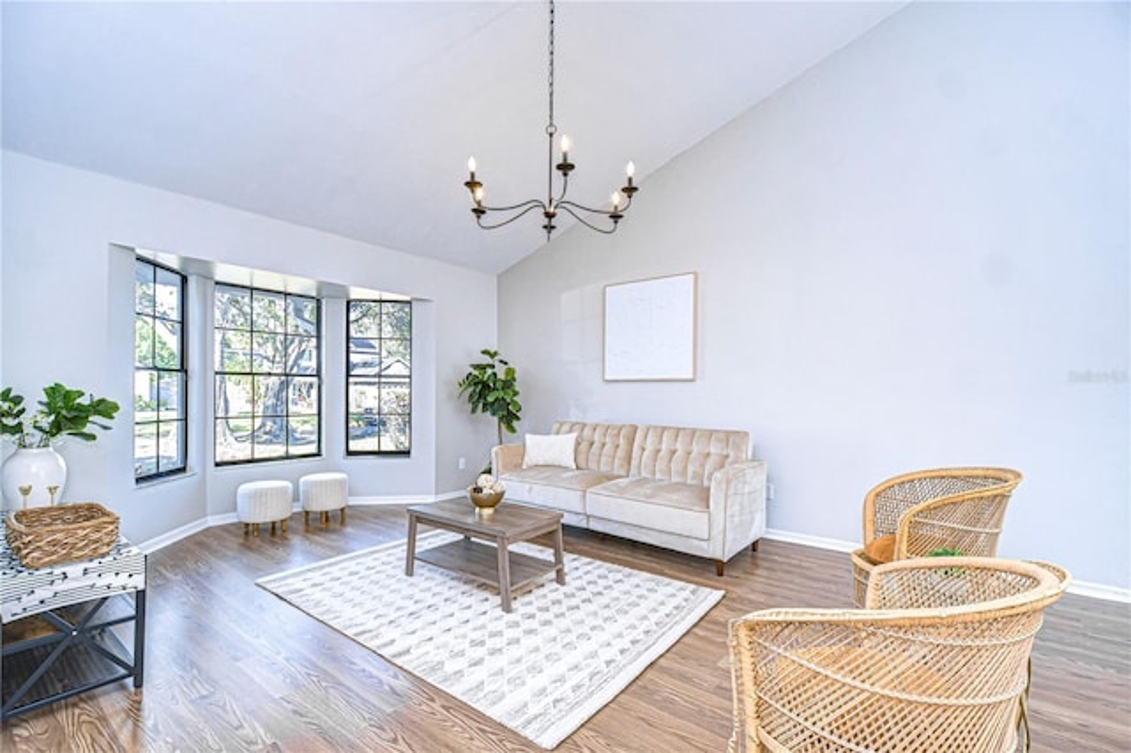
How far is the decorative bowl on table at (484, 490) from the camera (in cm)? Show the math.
Edge pixels: (499, 481), (474, 510)
Real size ≈ 23.9 cm
Size in the image = √((499 − 474)² + (510 − 481)²) = 38 px
Focal length ≈ 530 px
Depth = focal length × real size / size in the image = 530 × 23.9 / 38 = 333.3 cm
